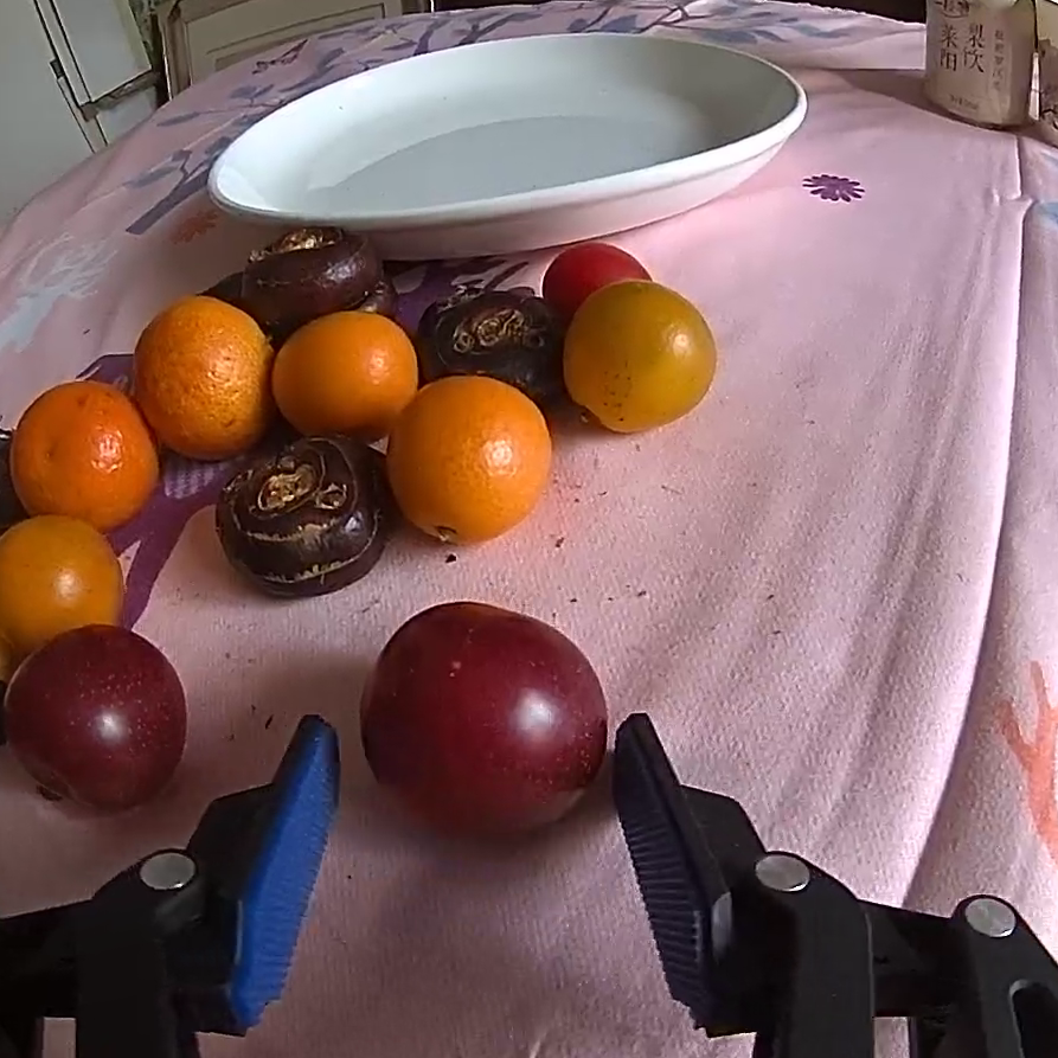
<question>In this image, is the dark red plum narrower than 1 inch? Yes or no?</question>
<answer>No.</answer>
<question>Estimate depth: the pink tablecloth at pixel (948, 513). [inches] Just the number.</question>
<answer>5.6</answer>
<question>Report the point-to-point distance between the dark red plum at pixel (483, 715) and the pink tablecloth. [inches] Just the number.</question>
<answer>4.6</answer>
